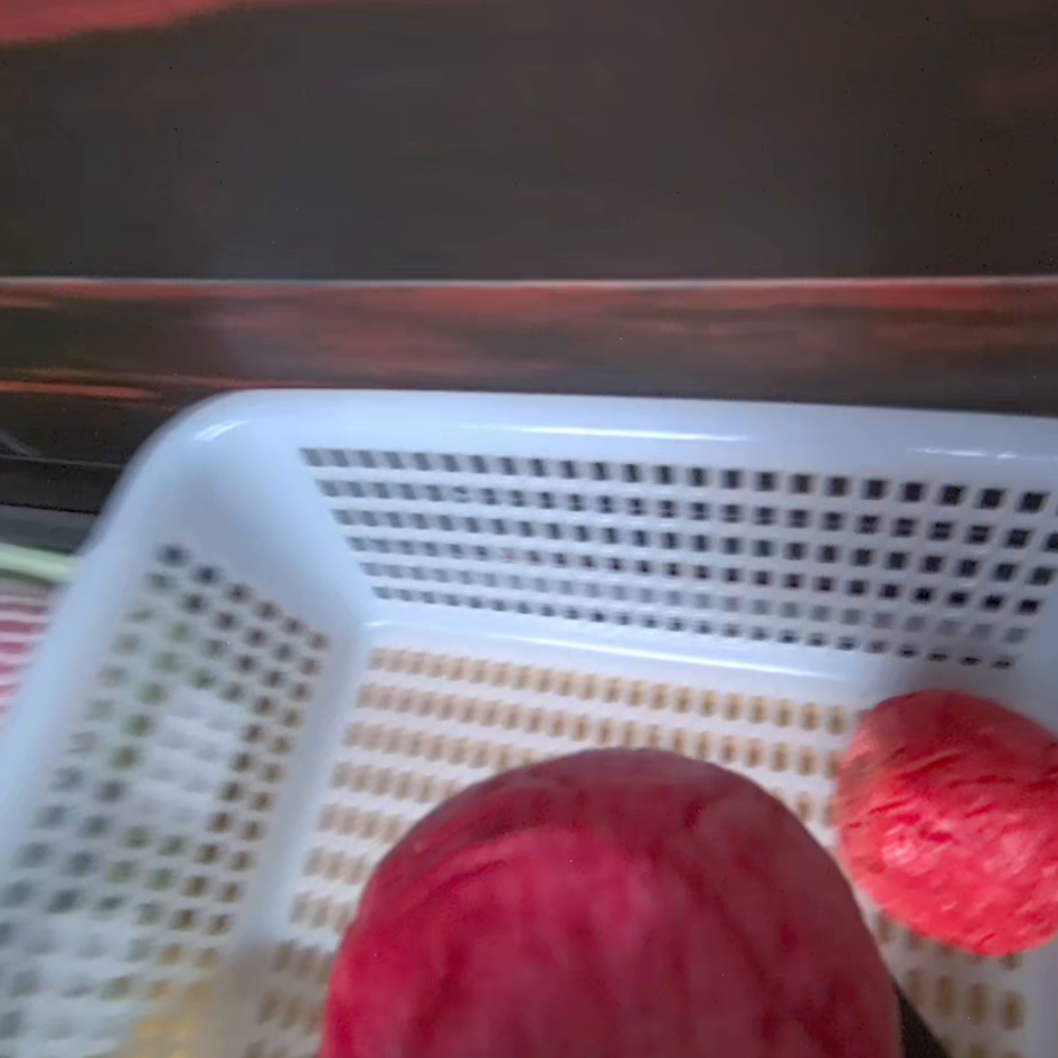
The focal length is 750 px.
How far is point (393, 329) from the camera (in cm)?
21.8
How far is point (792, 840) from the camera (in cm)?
7.4
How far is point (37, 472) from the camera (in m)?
0.374
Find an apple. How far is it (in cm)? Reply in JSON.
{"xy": [614, 972], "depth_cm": 6.3}
